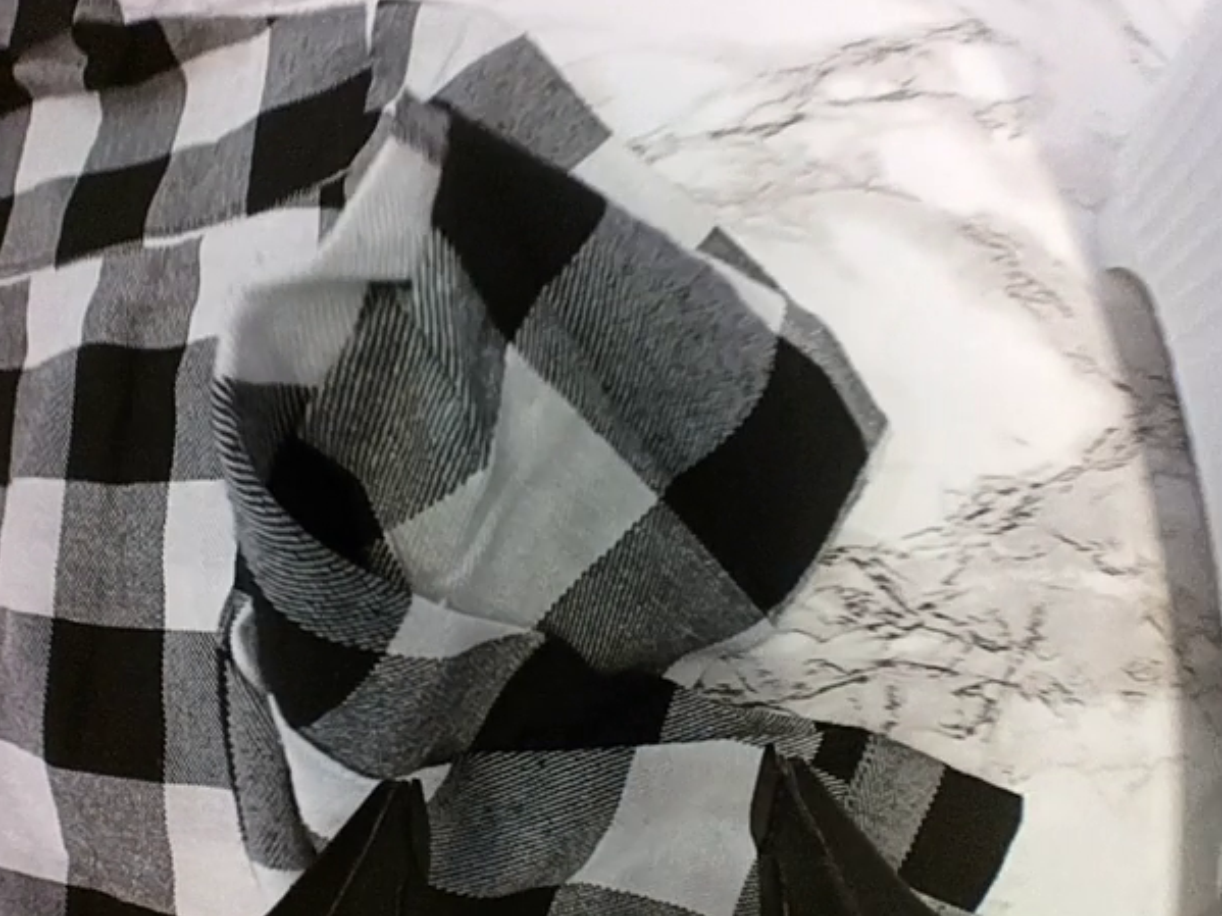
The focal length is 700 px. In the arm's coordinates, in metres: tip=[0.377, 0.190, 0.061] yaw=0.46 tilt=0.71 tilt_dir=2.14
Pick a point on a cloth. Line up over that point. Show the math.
Cloth: at (517, 451)
Going straight down, the gripper lands at: (593, 758)
Offset right in the picture ≈ -0.015 m
Offset up in the picture ≈ 0.067 m
Picture right, in the arm's axes = (cos(yaw), sin(yaw)) = (cos(0.46), sin(0.46)) = (0.896, 0.444)
Picture up, in the arm's axes = (-sin(yaw), cos(yaw)) = (-0.444, 0.896)
Move = offset right × picture right + offset up × picture up = -0.015 × (0.896, 0.444) + 0.067 × (-0.444, 0.896) = (-0.043, 0.053) m
New position = tip + move = (0.377, 0.190) + (-0.043, 0.053) = (0.334, 0.243) m
Distance to move = √((-0.043)² + 0.053²) = 0.068 m
Lined up before the move (within 0.02 m)? 0.068 ≥ 0.02, so no
